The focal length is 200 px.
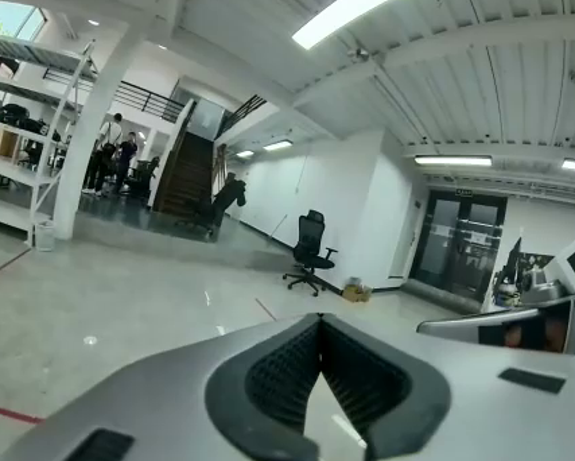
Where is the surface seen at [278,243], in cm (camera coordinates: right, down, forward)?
(-21.4, 28.9, 458.0)

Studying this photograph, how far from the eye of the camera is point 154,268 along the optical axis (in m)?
2.085

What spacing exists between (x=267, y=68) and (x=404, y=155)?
8.942 ft

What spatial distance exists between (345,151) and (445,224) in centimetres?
296.3

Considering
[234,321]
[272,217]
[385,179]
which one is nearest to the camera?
[234,321]

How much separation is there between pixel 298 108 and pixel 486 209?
4367 mm

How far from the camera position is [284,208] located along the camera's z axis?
4.628m

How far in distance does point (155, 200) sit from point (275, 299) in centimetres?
324.8

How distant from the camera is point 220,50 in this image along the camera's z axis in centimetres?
212.2

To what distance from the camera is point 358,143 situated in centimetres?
320.7

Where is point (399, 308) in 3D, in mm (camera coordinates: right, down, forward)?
(1797, 1304, 2924)

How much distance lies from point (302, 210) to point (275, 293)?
205.1 cm

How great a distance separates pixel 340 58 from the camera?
5.929ft

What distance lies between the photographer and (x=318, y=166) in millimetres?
3958

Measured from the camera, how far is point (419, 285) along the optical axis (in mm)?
4057

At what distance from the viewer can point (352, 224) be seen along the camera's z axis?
3053 millimetres

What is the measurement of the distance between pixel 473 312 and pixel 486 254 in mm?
1261

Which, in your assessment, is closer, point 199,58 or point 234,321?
point 234,321

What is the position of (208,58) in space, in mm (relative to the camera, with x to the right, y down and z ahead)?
(-1108, -2203, 2098)

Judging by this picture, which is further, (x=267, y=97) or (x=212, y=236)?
(x=212, y=236)

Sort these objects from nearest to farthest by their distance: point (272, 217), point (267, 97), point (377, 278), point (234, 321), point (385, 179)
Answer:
point (234, 321) < point (267, 97) < point (385, 179) < point (377, 278) < point (272, 217)

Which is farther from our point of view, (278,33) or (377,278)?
(377,278)

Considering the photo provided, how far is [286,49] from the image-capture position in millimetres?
1899
